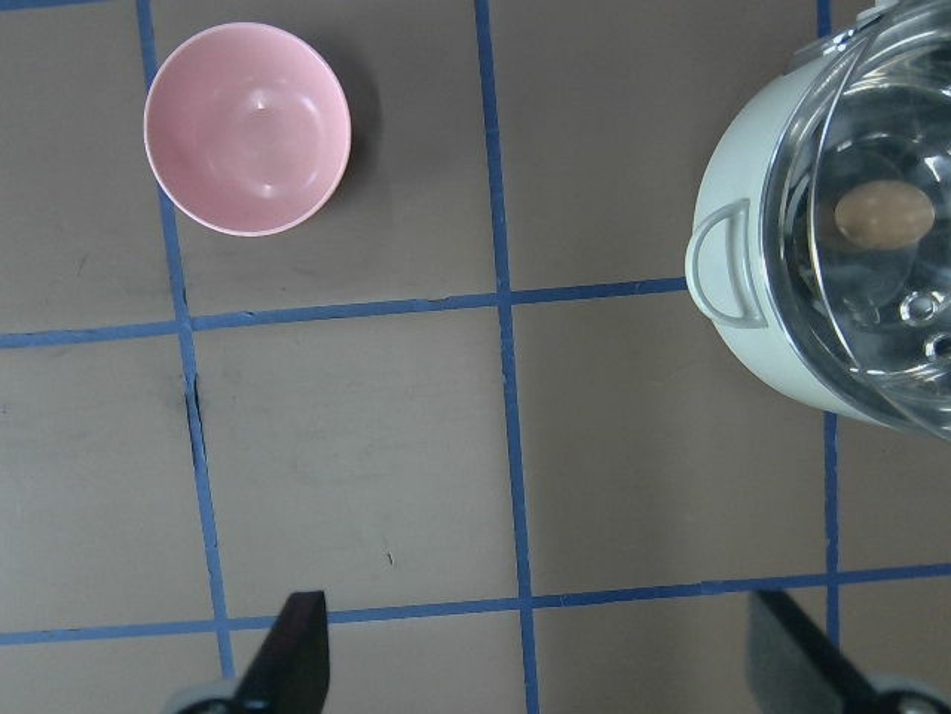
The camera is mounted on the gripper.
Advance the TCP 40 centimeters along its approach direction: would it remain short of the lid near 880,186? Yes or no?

no

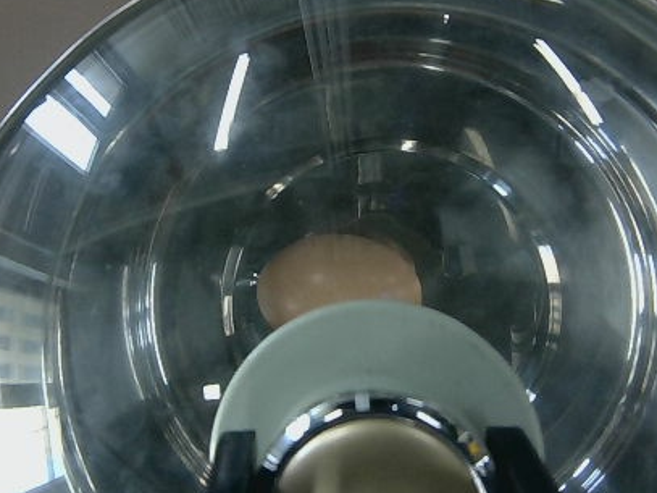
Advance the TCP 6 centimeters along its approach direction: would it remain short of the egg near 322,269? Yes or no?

yes

